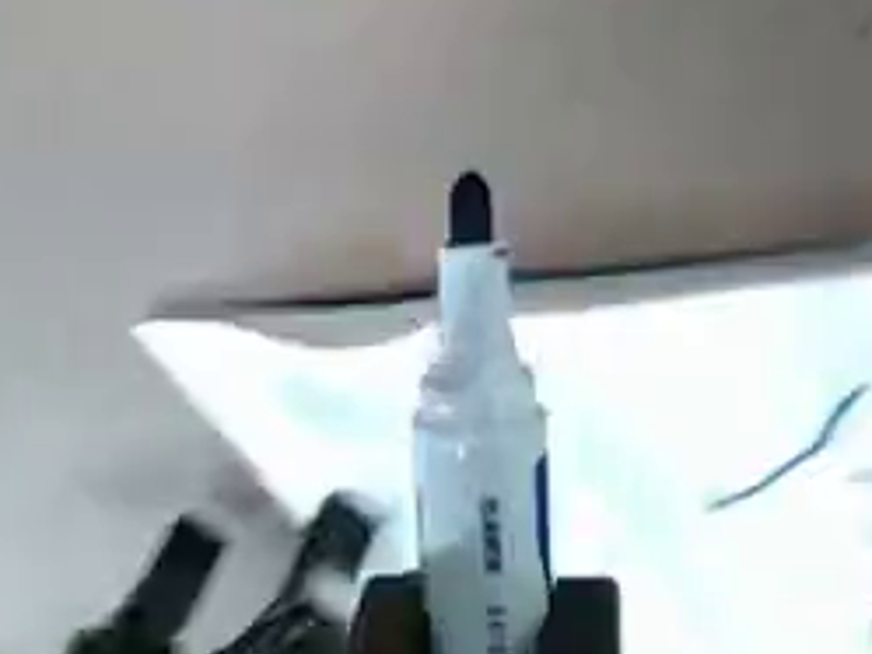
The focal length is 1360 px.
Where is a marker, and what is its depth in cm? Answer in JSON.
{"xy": [481, 428], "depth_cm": 13.6}
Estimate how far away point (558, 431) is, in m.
0.360
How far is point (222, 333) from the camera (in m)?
0.408
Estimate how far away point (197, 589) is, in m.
0.496
